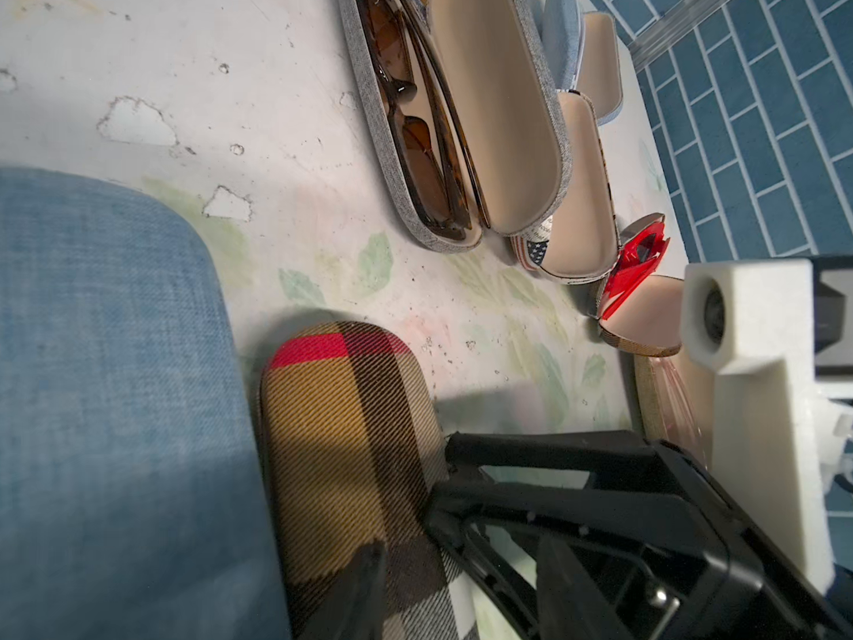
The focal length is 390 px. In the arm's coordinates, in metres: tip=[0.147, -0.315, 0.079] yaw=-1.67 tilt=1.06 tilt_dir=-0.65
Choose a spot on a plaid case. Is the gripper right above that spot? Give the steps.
Plaid case: pixel (355, 458)
Spot straight below the gripper: (383, 531)
Gap right in the image ~ -0.011 m
Gap up in the image ~ 0.019 m
Image right, in the arm's axes = (cos(yaw), sin(yaw)) = (cos(-1.67), sin(-1.67)) = (-0.099, -0.995)
Image up, in the arm's axes = (-sin(yaw), cos(yaw)) = (0.995, -0.099)
Move = gap right * image right + gap up * image up = -0.011 * (-0.099, -0.995) + 0.019 * (0.995, -0.099) = (0.020, 0.009) m
Target = tip + move = (0.147, -0.315) + (0.020, 0.009) = (0.167, -0.306) m
Length of the move = sqrt(0.020**2 + 0.009**2) = 0.022 m
Lined up (within 0.02 m)? 0.022 >= 0.02, so no
